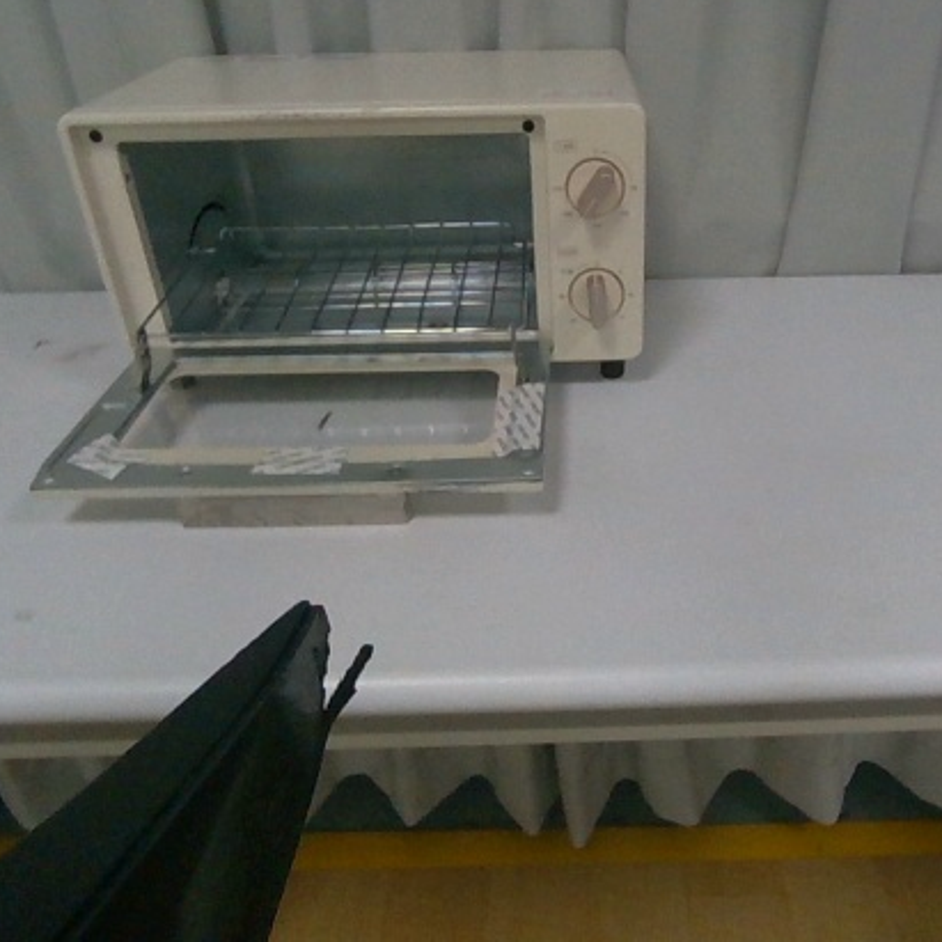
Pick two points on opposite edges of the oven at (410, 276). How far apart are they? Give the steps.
Real size ≈ 35.4 cm
Opposite edges: (104, 276), (642, 276)
Size in the image = 642 - 104 = 538 px
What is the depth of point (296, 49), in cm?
70.1
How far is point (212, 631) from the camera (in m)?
0.459
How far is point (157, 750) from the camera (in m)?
0.076
